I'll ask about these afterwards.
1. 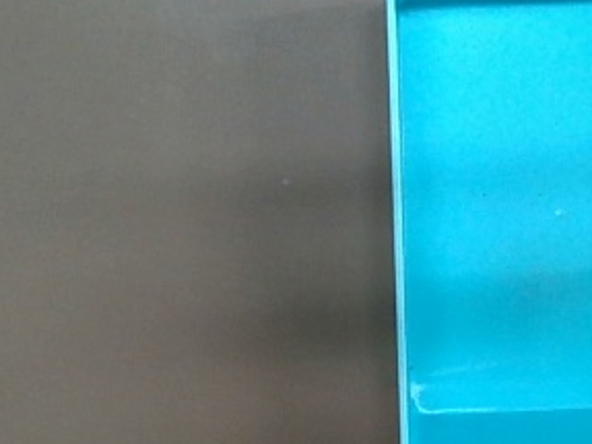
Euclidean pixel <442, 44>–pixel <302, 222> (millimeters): 153
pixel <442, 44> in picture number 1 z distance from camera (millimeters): 527
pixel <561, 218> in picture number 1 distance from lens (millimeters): 547
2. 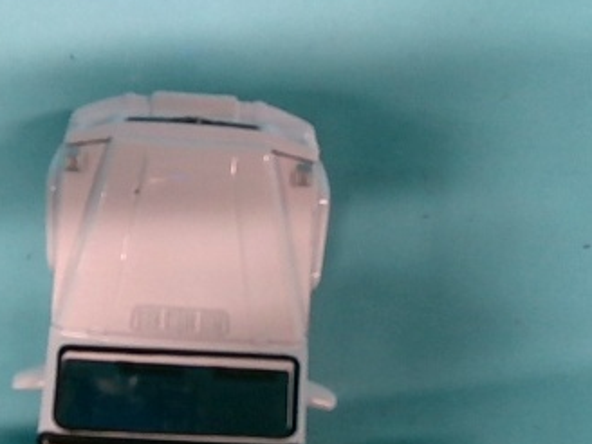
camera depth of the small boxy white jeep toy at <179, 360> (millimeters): 114
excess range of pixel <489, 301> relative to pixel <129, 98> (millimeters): 24
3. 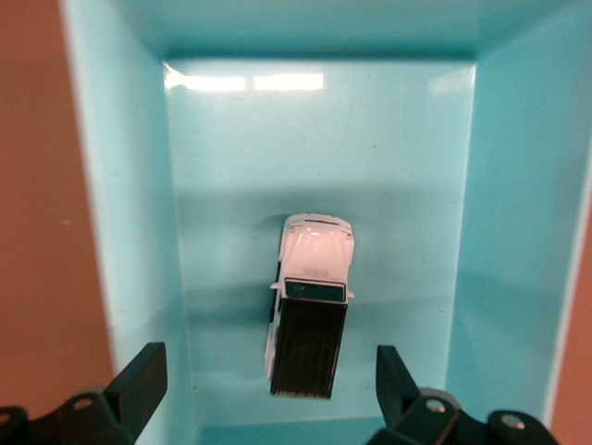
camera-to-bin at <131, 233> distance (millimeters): 190
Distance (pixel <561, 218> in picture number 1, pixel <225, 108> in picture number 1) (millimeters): 244
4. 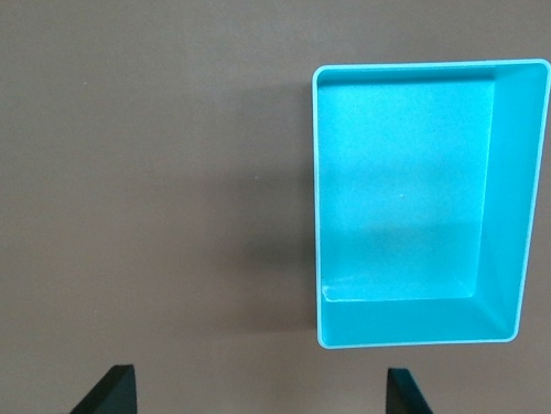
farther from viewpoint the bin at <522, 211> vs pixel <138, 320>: pixel <138, 320>
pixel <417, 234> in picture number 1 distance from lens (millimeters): 558
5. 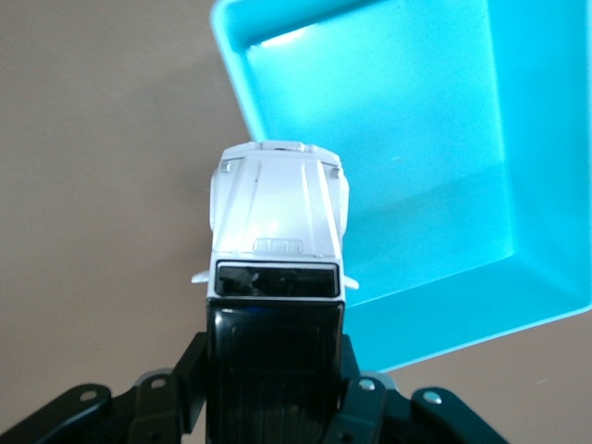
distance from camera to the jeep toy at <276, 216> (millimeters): 127
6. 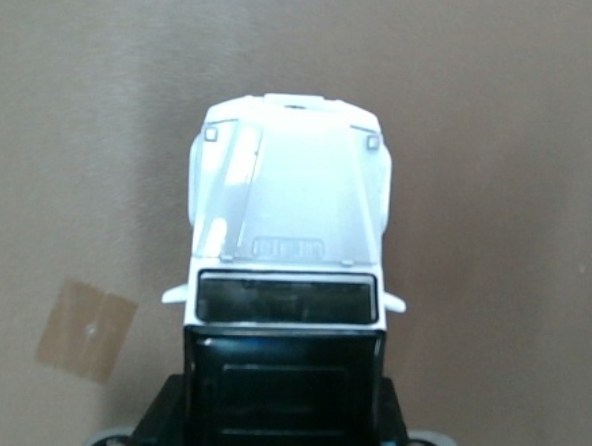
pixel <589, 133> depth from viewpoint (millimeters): 159
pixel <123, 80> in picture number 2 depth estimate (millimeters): 141
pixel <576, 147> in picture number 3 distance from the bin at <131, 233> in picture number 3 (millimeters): 235
